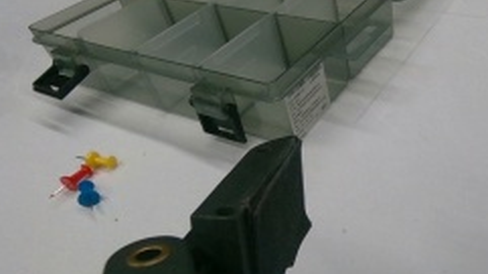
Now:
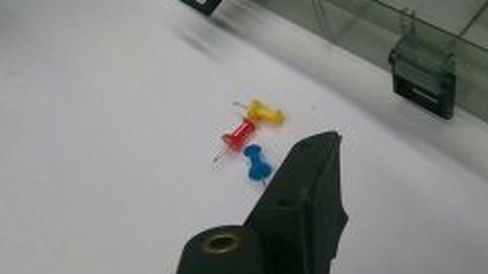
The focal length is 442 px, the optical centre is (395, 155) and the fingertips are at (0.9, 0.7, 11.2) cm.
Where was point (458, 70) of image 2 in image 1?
[238, 102]
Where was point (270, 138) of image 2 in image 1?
[104, 178]
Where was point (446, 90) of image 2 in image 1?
[230, 116]
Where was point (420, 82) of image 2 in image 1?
[213, 114]
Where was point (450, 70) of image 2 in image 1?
[230, 101]
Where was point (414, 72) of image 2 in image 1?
[208, 108]
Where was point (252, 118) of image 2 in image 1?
[90, 165]
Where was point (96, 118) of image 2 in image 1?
out of view
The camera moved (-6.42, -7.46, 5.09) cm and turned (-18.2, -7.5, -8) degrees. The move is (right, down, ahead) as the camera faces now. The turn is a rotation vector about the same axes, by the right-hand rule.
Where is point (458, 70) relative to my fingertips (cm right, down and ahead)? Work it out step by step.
In image 1: (238, 102)
Lens distortion: small
With the camera's turn undone = (238, 102) rotated by (18.2, 7.5, 8) degrees = (308, -66)
Shift in x = 308 - 458 = -150 px
Pixels from centre = 308 - 395 = -87 px
Depth = (focal length * move right - pixels from centre * move ahead) / shift = (442 * (-6.42) - (-87) * 5.09) / (-150) = (-2837.64 - (-442.83)) / (-150) = -2394.81 / (-150) = 16.0 cm
Right of the camera = (x - centre x) * depth / focal length = (458 - 395) * 16.0 / 442 = 2.3 cm
Down from the camera = (y - centre y) * depth / focal length = (70 - 155) * 16.0 / 442 = -3.1 cm
Offset = (right, down, depth) - fingertips = (2.3, -3.1, 16.0) - (0.9, 0.7, 11.2) = (1.4, -3.8, 4.8) cm
Between the fingers? no
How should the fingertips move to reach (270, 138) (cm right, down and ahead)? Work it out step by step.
In image 1: (104, 178)
Lens distortion: small
With the camera's turn undone = (104, 178) rotated by (18.2, 7.5, 8) degrees = (179, 2)
Shift in y = 2 - 138 = -136 px
Pixels from centre = 2 - 155 = -153 px
Depth = (focal length * move down - pixels from centre * move ahead) / shift = (442 * (-7.46) - (-153) * 5.09) / (-136) = (-3297.32 - (-778.77)) / (-136) = -2518.55 / (-136) = 18.5 cm
Right of the camera = (x - centre x) * depth / focal length = (270 - 395) * 18.5 / 442 = -5.2 cm
Down from the camera = (y - centre y) * depth / focal length = (138 - 155) * 18.5 / 442 = -0.7 cm
Offset = (right, down, depth) - fingertips = (-5.2, -0.7, 18.5) - (0.9, 0.7, 11.2) = (-6.1, -1.4, 7.3) cm
Between the fingers? no
